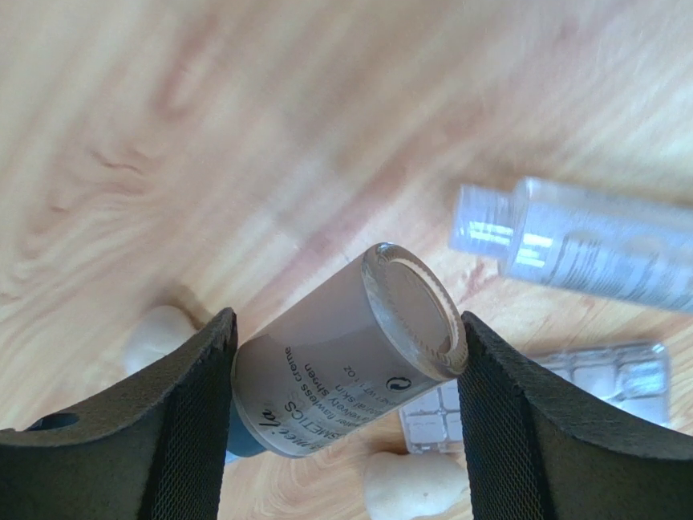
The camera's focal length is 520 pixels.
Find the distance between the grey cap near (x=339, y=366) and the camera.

Roughly 11 centimeters.

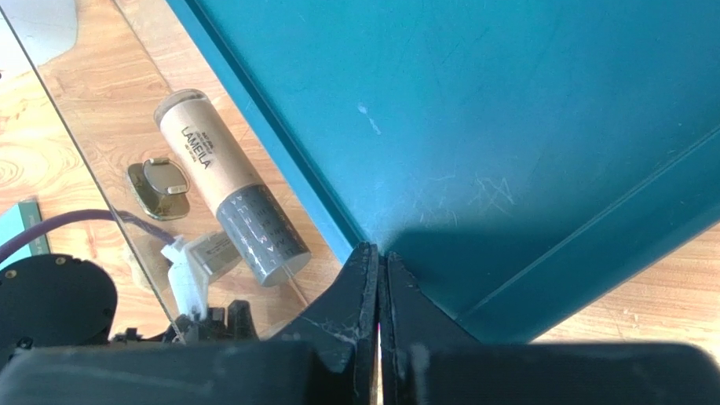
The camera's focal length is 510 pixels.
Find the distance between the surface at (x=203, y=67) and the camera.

Roughly 43 centimeters.

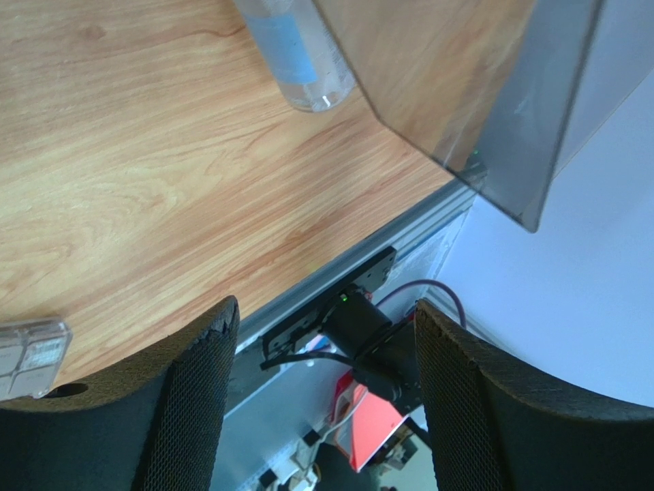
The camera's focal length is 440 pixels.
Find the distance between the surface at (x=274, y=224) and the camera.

Roughly 33 centimeters.

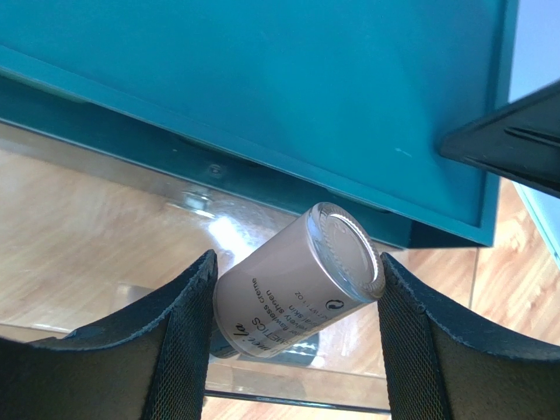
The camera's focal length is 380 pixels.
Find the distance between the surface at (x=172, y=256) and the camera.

Roughly 31 centimeters.

